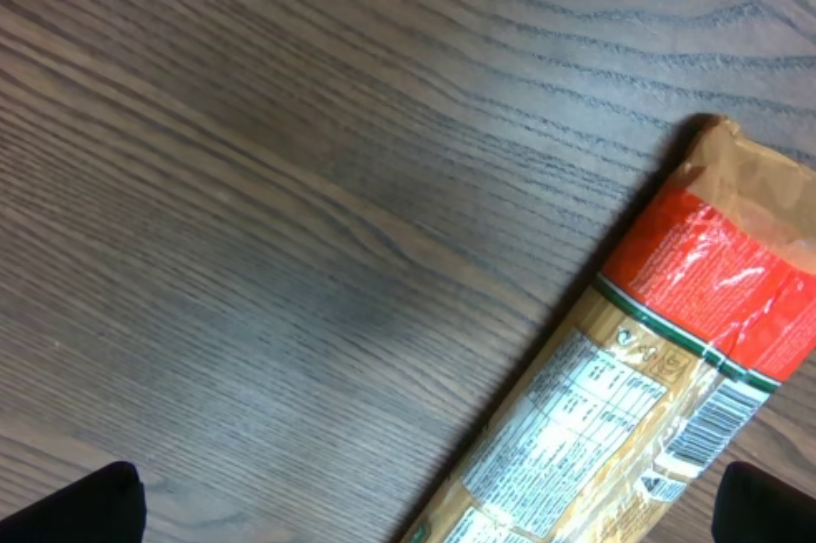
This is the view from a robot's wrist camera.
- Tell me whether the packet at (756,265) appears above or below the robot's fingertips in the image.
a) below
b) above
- b) above
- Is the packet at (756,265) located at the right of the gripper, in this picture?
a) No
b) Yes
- b) Yes
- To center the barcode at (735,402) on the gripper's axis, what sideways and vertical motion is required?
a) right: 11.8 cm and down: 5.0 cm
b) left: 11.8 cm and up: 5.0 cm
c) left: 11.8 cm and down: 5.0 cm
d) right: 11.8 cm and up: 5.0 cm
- a) right: 11.8 cm and down: 5.0 cm
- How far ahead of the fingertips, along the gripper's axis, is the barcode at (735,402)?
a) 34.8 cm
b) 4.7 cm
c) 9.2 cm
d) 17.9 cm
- c) 9.2 cm
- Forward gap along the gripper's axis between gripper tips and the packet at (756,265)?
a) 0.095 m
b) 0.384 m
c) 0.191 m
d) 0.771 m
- a) 0.095 m
